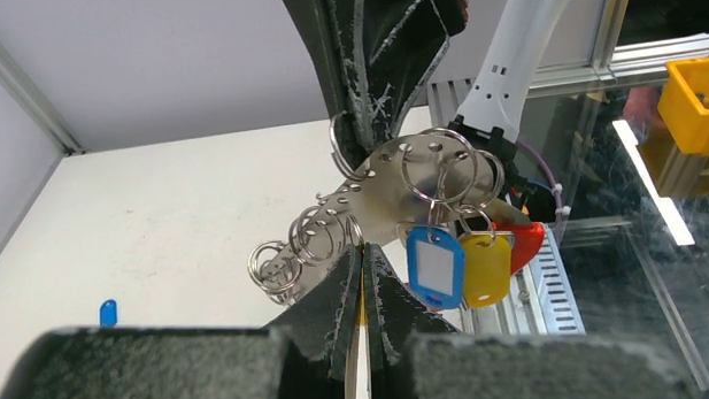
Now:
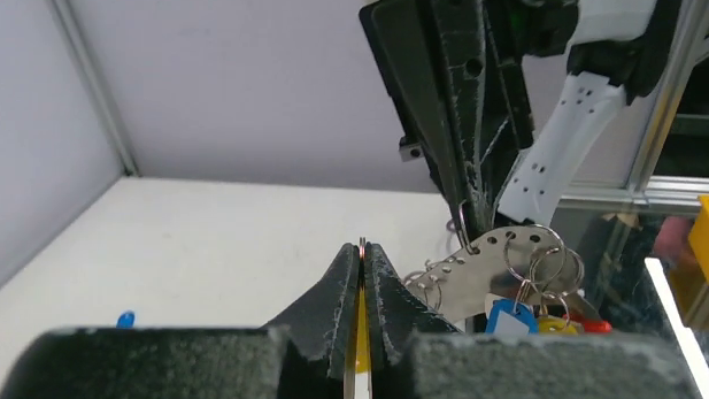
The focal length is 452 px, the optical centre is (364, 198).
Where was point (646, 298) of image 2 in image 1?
[622, 179]
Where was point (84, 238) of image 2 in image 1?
[41, 232]
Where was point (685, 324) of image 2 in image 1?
[660, 194]
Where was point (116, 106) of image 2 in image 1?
[30, 81]
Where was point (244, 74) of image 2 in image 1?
[161, 18]
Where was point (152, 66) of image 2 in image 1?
[54, 28]
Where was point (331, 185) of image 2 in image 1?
[287, 121]
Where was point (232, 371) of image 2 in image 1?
on the gripper
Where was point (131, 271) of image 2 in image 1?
[100, 257]
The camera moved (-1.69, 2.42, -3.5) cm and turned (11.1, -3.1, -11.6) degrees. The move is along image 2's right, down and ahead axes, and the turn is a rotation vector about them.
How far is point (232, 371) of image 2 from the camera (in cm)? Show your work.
Match in image 1: it moves with the camera, so can't triangulate
Depth ~ 3.2 cm
